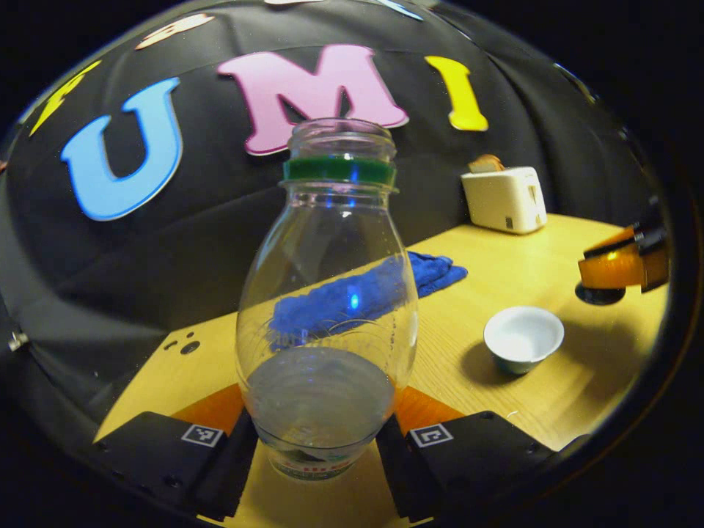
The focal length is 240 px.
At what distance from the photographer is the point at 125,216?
0.300m

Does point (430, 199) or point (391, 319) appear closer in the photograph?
point (391, 319)

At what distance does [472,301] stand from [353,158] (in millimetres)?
332

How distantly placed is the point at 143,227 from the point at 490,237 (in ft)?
2.584

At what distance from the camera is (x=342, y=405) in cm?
6.5

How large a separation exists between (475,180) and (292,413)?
2.166ft

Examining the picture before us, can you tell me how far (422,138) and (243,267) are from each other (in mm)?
543

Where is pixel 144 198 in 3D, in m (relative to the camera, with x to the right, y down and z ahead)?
(-0.385, -0.149, 0.305)

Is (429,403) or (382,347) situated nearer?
(382,347)

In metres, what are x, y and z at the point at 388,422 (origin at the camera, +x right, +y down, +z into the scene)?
(0.018, 0.075, 0.078)

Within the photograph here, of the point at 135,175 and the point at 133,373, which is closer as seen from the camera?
the point at 135,175

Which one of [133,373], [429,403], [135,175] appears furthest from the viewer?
[133,373]

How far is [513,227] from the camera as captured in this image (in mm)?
474

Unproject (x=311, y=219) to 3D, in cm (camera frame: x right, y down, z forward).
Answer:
(-1.2, -1.5, 6.8)

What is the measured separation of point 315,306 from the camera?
0.062 m

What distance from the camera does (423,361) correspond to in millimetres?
244

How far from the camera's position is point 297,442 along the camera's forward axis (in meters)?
0.065

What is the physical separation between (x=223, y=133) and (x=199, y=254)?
0.280m

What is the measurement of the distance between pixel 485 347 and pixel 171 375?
0.492m

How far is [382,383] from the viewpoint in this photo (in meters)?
0.070

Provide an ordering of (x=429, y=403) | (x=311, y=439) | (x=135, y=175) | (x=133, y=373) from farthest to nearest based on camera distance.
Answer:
1. (x=133, y=373)
2. (x=135, y=175)
3. (x=429, y=403)
4. (x=311, y=439)

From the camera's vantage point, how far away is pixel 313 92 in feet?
1.145

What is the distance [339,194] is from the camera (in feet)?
0.223
